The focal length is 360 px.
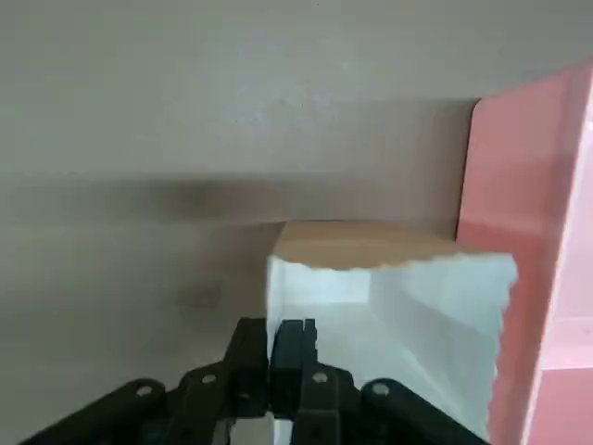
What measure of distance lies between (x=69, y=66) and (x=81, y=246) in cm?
11.3

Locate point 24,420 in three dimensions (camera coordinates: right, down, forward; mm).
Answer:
(-200, 141, 260)

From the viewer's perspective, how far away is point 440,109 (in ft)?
0.819

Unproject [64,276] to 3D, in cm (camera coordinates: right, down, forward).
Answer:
(-16.0, 3.4, 24.1)

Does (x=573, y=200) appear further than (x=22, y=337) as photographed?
No

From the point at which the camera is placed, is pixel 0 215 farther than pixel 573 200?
Yes

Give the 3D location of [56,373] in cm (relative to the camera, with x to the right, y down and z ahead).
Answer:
(-17.5, 10.5, 25.5)

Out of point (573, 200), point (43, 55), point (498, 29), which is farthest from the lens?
point (498, 29)

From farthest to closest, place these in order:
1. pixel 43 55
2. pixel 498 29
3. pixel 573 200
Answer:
pixel 498 29 > pixel 43 55 > pixel 573 200

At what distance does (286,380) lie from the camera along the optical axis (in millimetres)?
110

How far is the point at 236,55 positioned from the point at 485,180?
0.179m

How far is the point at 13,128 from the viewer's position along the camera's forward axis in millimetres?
218

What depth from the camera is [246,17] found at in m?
0.221

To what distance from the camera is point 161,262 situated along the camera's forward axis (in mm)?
248

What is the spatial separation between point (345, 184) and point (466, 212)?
3.54 inches

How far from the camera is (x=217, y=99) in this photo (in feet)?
0.753

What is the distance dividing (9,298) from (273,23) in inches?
9.93

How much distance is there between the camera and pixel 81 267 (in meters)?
0.241

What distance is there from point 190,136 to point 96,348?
16.5 centimetres

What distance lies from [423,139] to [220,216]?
152 mm

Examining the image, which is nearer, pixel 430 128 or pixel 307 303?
pixel 430 128

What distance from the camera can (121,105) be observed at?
22.3cm

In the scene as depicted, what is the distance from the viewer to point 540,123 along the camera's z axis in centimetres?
18.2
